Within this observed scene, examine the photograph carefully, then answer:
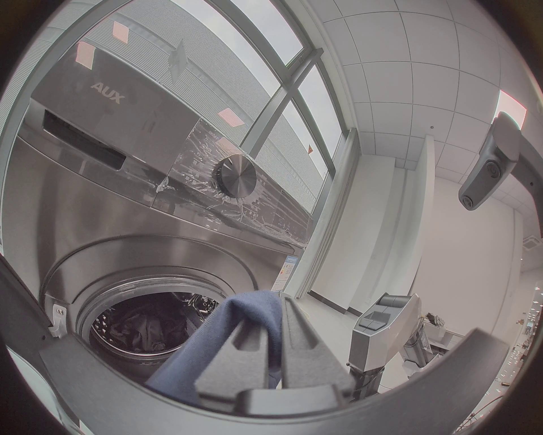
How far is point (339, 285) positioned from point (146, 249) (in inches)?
100.11

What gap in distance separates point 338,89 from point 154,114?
248.9 cm

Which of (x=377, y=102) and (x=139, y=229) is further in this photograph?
(x=377, y=102)

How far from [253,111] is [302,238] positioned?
3.795 ft

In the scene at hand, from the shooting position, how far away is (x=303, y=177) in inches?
67.54

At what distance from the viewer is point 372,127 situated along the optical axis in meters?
1.864

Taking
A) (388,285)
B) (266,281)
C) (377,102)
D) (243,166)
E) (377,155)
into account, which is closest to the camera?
(243,166)

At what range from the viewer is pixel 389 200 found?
215.3 cm

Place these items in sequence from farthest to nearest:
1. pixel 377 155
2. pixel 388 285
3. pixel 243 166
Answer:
pixel 377 155
pixel 388 285
pixel 243 166

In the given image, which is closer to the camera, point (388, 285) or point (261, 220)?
point (261, 220)

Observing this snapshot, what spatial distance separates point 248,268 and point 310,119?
5.552ft

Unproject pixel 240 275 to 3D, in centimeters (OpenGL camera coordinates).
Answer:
(-5.9, -11.5, -26.9)

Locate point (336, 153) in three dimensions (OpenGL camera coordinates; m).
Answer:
(1.068, 1.038, -2.177)

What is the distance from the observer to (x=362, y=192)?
2.306 m

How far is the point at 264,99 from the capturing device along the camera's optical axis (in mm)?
1071

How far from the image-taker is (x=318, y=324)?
1.377m

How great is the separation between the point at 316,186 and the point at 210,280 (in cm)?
202.0

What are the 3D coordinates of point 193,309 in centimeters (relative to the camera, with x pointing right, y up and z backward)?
(-31.0, -36.8, -48.3)

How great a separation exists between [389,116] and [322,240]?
2115 millimetres

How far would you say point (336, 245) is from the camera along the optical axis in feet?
7.535

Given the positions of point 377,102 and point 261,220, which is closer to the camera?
point 261,220

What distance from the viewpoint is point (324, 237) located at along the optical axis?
6.596ft

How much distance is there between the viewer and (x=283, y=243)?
32.8cm
